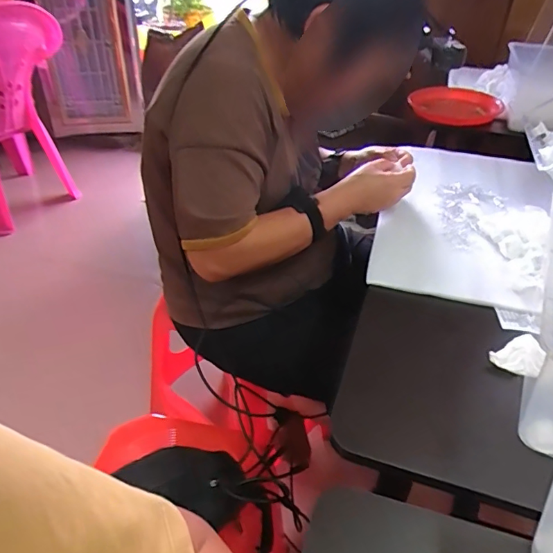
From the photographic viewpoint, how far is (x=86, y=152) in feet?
8.061

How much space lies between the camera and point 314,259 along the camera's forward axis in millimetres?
859

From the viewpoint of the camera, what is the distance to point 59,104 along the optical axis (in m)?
2.437

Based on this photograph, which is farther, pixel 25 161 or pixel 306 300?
pixel 25 161

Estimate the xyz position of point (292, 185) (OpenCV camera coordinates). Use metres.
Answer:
(0.027, -0.150, 0.779)

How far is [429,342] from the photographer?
581 mm

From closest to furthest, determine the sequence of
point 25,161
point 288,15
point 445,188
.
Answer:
point 288,15
point 445,188
point 25,161

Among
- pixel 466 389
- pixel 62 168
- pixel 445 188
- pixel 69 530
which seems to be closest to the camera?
pixel 69 530

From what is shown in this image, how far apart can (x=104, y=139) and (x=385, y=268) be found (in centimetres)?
231.8

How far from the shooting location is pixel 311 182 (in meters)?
0.830

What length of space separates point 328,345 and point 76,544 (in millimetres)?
661

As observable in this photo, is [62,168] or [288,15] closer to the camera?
[288,15]

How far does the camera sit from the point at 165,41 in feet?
6.236

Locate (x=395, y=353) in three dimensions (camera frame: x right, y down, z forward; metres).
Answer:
(0.143, 0.092, 0.569)

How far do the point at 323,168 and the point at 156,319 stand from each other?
1.658 ft

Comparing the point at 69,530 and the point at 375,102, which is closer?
the point at 69,530

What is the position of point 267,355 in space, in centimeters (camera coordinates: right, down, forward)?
(-1.5, 14.1, 84.8)

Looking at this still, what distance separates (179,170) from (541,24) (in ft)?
4.879

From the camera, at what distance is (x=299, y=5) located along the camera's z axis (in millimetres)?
725

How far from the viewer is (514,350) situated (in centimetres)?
54.1

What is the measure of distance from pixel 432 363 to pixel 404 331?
0.164 feet

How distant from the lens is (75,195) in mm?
2176

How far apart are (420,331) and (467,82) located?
1.259 meters
